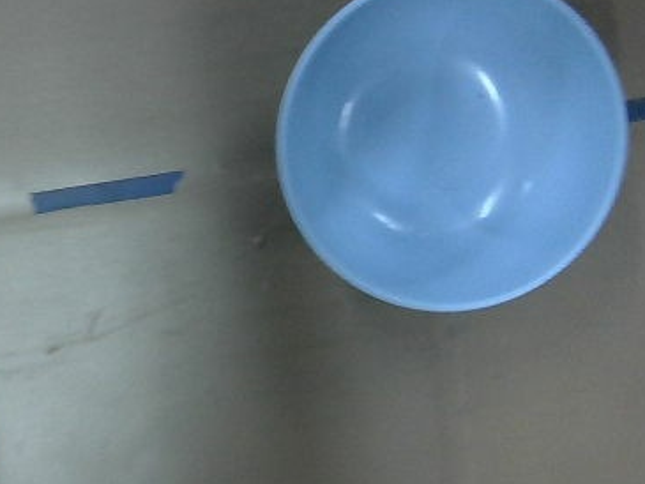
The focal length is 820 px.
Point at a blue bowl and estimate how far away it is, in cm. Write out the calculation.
Pixel: (453, 121)
Edge pixels: (278, 138), (626, 138)
Size in the image = 626 - 278 = 348 px
Real size: about 12.6 cm
Depth = focal length * real size / size in the image = 820 * 12.6 / 348 = 29.7 cm
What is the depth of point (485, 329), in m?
0.35
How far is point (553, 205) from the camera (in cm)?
31.4
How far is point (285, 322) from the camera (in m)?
0.35
